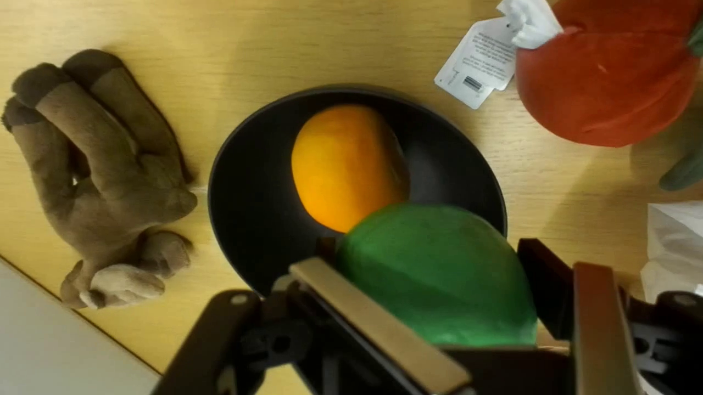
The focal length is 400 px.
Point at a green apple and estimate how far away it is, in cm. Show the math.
Pixel: (439, 280)
Opposite edges: (372, 215), (535, 343)
Apparent size = sqrt((535 - 372)^2 + (343 - 215)^2) = 207 px
True size: about 6.6 cm
Distance from the camera = focal length * true size / apparent size = 400 * 6.6 / 207 = 12.8 cm
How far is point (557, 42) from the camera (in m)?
0.166
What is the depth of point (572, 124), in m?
0.180
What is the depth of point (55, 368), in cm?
39.0
